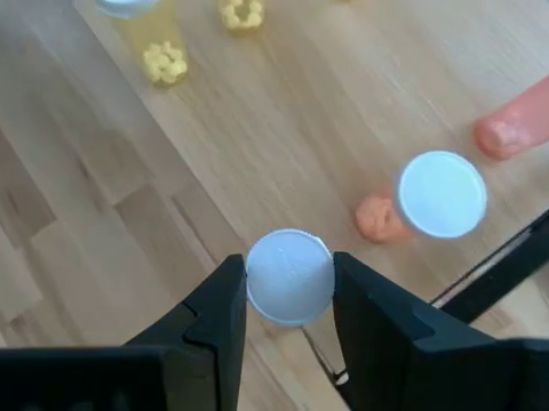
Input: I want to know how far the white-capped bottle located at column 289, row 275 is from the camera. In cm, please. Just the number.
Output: 10.2
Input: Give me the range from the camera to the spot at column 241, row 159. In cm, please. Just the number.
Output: 17.3
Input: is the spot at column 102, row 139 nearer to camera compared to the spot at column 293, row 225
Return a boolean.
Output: false
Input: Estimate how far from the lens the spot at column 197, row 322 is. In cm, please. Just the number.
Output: 6.5
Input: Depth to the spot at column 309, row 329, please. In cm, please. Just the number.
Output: 16.3
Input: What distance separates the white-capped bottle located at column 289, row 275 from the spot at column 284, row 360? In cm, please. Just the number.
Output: 22.3
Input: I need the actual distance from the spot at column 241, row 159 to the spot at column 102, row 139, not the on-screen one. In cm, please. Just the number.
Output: 20.3
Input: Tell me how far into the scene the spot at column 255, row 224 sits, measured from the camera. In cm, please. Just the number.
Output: 16.9
